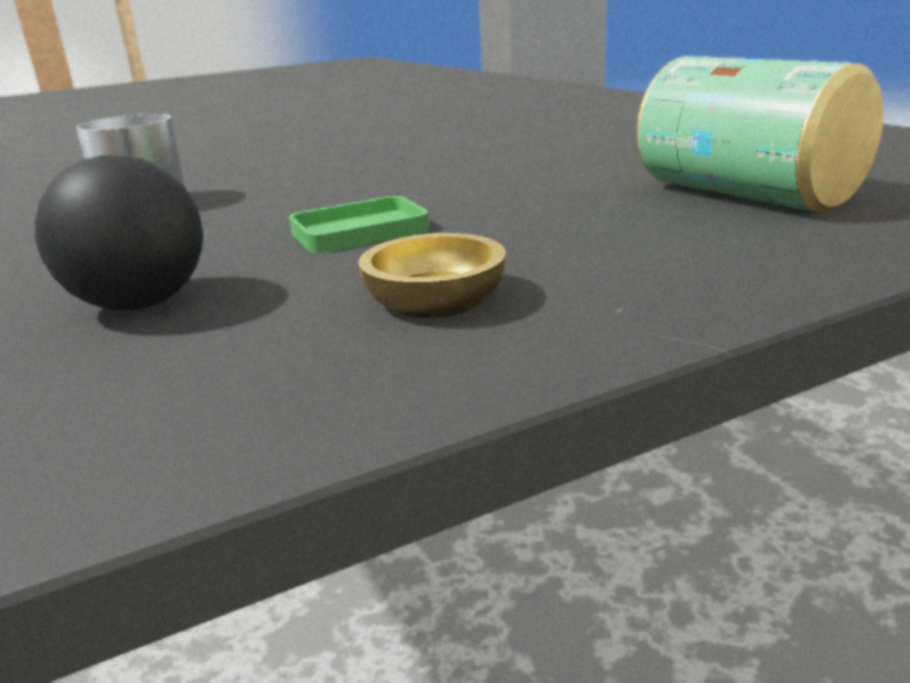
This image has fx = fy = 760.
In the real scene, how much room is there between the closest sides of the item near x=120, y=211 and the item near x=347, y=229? 6.1 centimetres
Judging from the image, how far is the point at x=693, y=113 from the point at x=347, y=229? 19.8 centimetres
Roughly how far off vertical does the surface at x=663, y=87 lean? 41°
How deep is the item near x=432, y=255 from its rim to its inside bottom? 1.5 centimetres
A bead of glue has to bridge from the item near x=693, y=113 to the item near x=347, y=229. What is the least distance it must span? 13.5 centimetres
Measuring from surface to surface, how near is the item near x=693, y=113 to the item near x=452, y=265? 15.6 centimetres
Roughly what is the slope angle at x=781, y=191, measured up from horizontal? 51°
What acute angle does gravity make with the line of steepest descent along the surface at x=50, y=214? 28°
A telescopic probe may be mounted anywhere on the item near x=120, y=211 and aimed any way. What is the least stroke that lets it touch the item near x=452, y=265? 7.2 centimetres
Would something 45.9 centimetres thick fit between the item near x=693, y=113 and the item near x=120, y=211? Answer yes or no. no
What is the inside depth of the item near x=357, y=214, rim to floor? 0.8 centimetres
